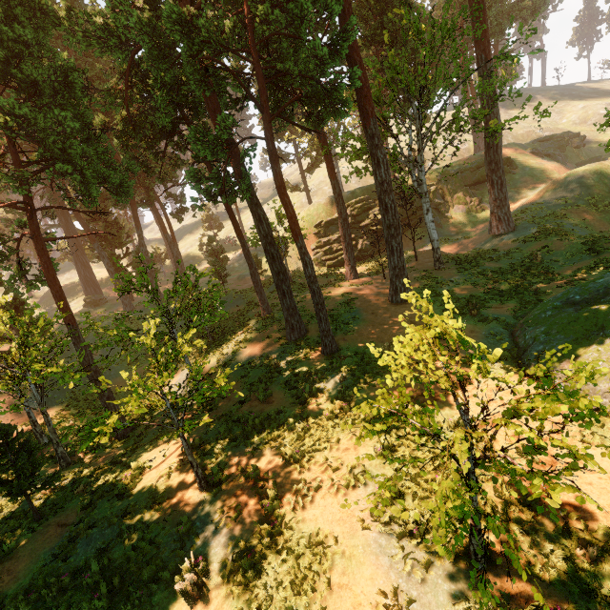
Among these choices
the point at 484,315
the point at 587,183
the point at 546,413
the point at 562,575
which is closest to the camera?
the point at 546,413

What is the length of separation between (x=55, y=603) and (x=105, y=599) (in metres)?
1.56

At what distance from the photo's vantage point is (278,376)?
15.2 m

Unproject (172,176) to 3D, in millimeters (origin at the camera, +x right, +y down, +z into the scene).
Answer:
(-13755, -13358, 31781)

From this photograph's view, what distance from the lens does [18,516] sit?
35.4 ft

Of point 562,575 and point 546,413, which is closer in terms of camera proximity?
point 546,413

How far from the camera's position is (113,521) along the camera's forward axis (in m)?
9.30

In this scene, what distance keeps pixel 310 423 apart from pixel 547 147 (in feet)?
193

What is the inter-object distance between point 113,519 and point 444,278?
70.3 feet

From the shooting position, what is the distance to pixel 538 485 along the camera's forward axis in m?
3.58

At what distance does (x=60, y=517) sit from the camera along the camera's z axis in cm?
1023

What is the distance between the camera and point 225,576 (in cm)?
696

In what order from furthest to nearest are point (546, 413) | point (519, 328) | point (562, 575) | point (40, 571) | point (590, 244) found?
1. point (590, 244)
2. point (519, 328)
3. point (40, 571)
4. point (562, 575)
5. point (546, 413)

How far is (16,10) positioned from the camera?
11992 millimetres

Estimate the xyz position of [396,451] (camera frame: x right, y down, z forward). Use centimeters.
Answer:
(274, 437, 910)

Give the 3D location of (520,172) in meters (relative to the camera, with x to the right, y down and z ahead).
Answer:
(27.58, -16.99, 38.97)

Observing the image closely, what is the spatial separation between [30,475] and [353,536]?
33.7 feet

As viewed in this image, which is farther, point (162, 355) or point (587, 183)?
point (587, 183)

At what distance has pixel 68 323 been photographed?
1349cm

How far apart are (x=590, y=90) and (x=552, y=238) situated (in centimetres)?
8204

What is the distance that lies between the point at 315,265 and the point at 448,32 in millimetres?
23959

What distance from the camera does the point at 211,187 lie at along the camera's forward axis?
14555 mm

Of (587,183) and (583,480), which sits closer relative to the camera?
(583,480)
